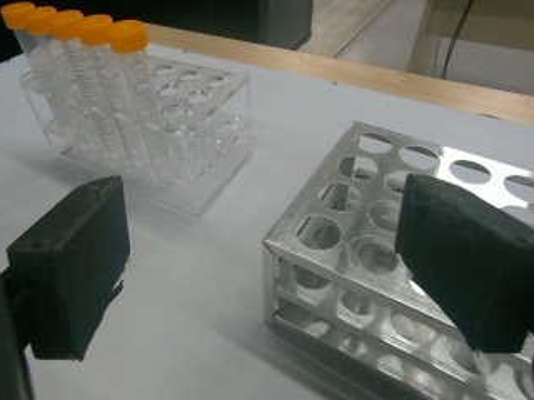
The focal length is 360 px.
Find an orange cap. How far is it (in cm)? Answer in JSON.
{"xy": [127, 32], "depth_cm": 19.6}
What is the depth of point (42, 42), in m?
0.23
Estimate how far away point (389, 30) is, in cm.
223.8
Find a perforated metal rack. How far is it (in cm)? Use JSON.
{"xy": [334, 304], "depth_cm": 15.7}
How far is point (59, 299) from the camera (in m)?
0.07
